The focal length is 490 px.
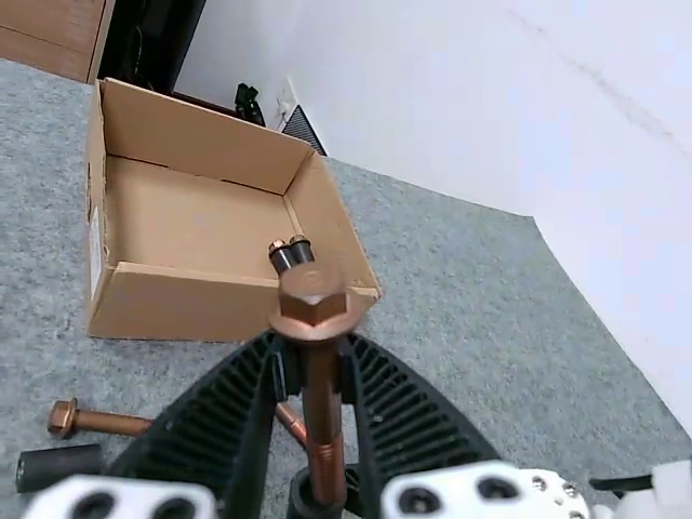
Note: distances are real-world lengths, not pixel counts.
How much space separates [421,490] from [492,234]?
25.93 inches

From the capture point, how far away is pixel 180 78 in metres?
1.46

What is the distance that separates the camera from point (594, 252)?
681 mm

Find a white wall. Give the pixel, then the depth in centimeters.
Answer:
(487, 96), 81.7 centimeters

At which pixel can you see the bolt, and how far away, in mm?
[314,369], 118 mm

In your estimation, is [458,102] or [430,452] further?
[458,102]

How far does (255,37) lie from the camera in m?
1.43

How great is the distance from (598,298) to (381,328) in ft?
1.28

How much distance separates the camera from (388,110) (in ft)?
3.34

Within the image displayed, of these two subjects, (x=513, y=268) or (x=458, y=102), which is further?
(x=458, y=102)

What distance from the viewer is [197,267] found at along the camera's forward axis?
0.40 meters

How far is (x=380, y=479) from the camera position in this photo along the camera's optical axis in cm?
8.1

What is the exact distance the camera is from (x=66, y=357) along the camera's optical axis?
302mm

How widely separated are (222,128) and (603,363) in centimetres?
49.4

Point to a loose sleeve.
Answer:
[49, 467]

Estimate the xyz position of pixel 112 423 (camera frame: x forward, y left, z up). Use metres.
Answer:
(0.273, 0.121, -0.095)

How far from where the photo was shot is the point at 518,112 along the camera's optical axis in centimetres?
77.3

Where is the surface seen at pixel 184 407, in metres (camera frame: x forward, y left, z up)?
(0.095, 0.028, -0.030)

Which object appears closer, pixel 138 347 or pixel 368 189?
pixel 138 347

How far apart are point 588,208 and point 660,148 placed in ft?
0.37
